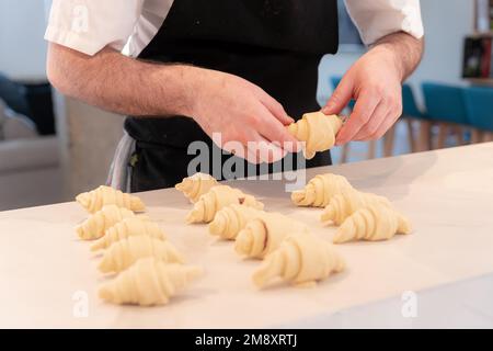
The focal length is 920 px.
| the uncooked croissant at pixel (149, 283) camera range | 1.01 meters. |
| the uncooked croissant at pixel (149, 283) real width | 0.05 meters. |
